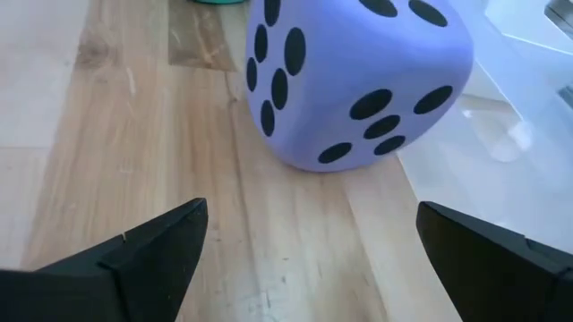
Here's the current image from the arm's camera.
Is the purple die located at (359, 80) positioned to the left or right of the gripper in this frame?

The purple die located at (359, 80)? right.

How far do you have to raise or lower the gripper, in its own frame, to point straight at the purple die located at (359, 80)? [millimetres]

47 mm up.

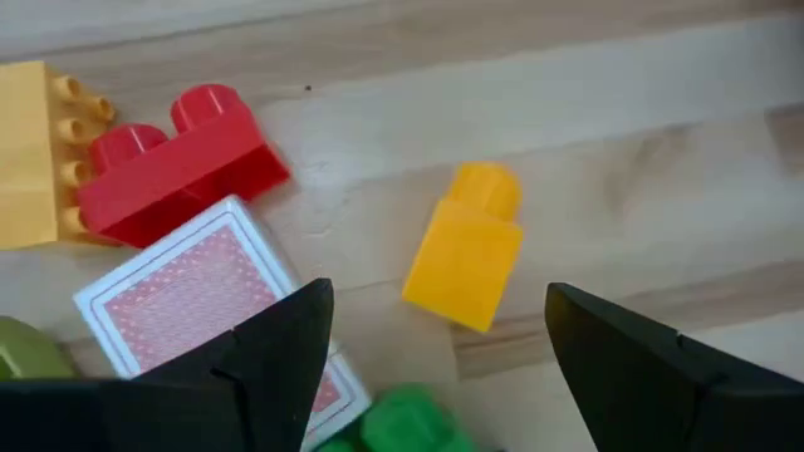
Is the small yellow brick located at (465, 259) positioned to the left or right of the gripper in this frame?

The small yellow brick located at (465, 259)? right.

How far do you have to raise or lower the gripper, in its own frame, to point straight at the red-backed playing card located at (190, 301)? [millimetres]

18 mm down.

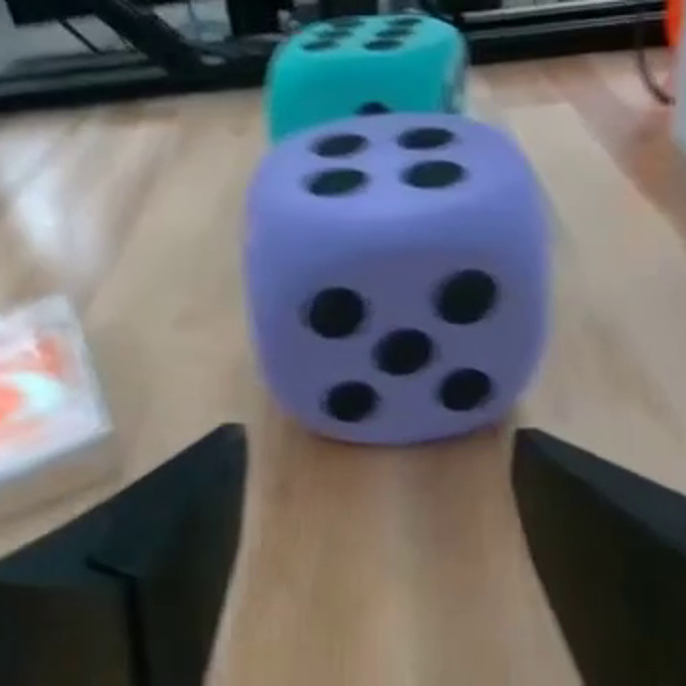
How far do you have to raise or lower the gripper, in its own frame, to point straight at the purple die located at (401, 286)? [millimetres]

14 mm up.

